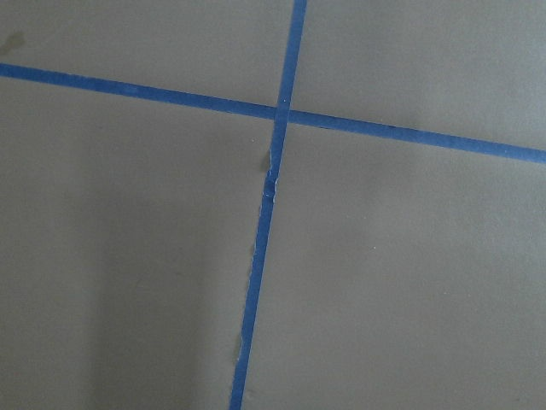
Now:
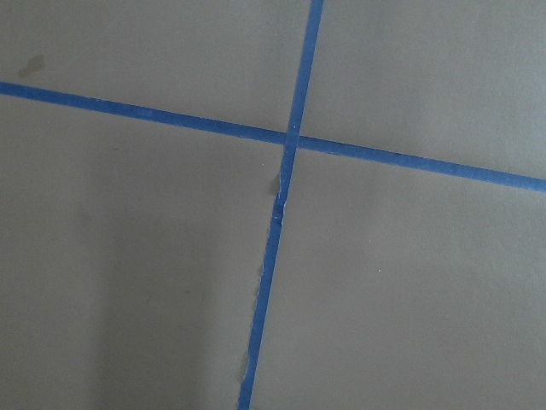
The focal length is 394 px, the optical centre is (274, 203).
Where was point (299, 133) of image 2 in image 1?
[290, 107]
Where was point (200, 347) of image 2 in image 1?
[193, 329]
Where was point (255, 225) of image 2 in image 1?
[246, 203]
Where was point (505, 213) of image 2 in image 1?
[504, 186]
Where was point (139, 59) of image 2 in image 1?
[122, 33]
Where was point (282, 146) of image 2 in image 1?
[272, 121]
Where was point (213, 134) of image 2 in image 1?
[201, 110]
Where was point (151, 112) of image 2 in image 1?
[136, 88]
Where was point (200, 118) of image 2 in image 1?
[186, 93]
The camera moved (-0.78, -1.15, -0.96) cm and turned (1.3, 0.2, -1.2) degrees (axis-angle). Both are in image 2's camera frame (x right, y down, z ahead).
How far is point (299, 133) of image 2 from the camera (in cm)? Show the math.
Same point in image 1: (290, 107)
Lens distortion: small
With the camera's turn undone = (290, 107) rotated by (-1.3, -0.2, 1.2) degrees = (290, 117)
Parallax in y = 117 - 133 = -16 px
Pixels from centre = 117 - 203 = -86 px
Depth = (focal length · move down - pixels from centre · move ahead) / parallax = (394 · (-1.15) - (-86) · (-0.96)) / (-16) = (-453.1 - 82.56) / (-16) = -535.66 / (-16) = 33.5 cm
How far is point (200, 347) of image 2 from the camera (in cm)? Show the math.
Same point in image 1: (193, 329)
Lens distortion: small
With the camera's turn undone = (193, 329) rotated by (-1.3, -0.2, 1.2) degrees = (188, 337)
Parallax in x = 188 - 200 = -12 px
Pixels from centre = 188 - 274 = -86 px
Depth = (focal length · move right - pixels from centre · move ahead) / parallax = (394 · (-0.78) - (-86) · (-0.96)) / (-12) = (-307.32 - 82.56) / (-12) = -389.88 / (-12) = 32.5 cm
